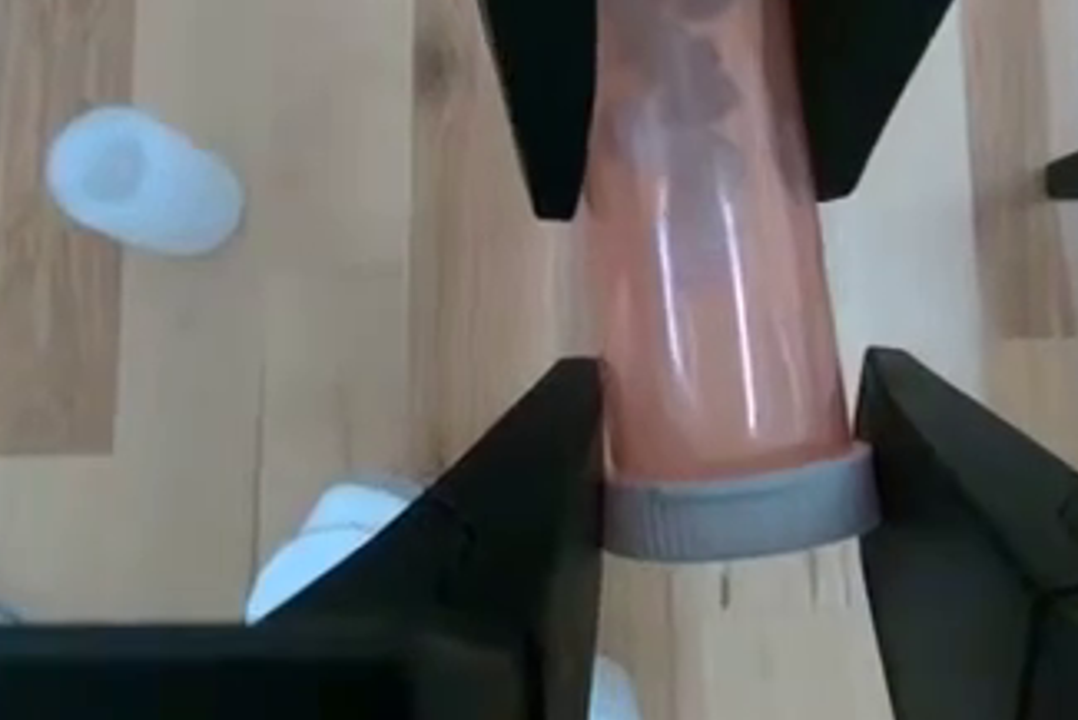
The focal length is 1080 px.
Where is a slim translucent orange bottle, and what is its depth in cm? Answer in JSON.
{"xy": [741, 466], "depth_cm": 8.9}
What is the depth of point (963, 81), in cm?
34.6
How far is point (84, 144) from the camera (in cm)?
27.2
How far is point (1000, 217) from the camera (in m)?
0.340
